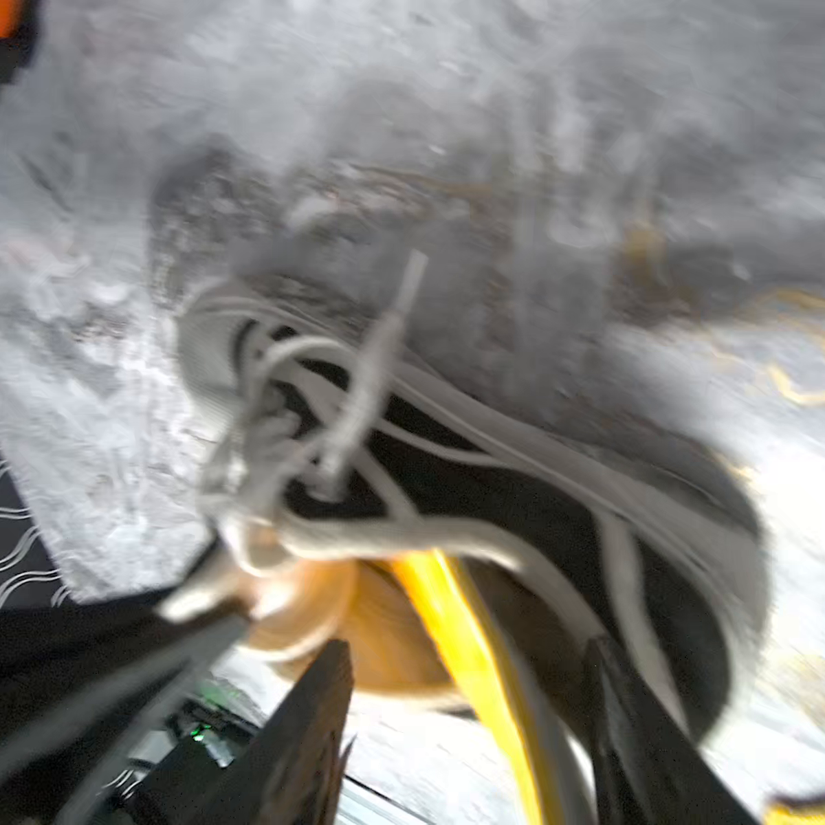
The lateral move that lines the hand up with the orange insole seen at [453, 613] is 6mm to the left.
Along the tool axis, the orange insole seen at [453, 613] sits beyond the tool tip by 25mm.
